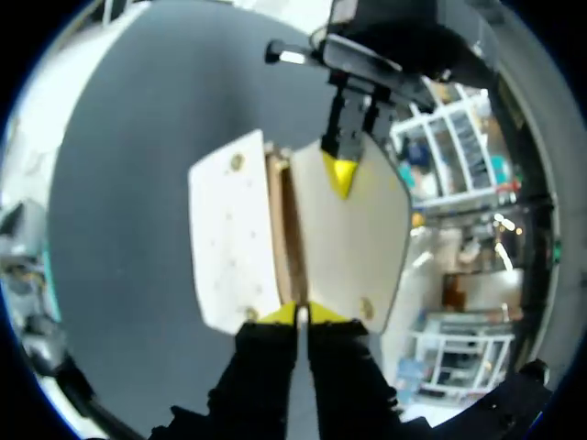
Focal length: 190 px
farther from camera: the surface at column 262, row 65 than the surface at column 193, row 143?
Yes
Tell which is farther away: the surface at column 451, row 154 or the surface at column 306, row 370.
surface at column 451, row 154
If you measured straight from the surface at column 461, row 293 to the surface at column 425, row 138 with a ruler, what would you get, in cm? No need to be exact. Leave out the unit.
320
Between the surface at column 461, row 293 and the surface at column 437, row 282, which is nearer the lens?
surface at column 461, row 293
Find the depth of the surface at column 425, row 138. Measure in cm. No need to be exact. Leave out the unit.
232
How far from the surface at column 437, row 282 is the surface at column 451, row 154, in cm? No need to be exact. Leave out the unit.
290
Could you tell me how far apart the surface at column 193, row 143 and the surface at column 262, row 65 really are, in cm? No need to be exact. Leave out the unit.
28
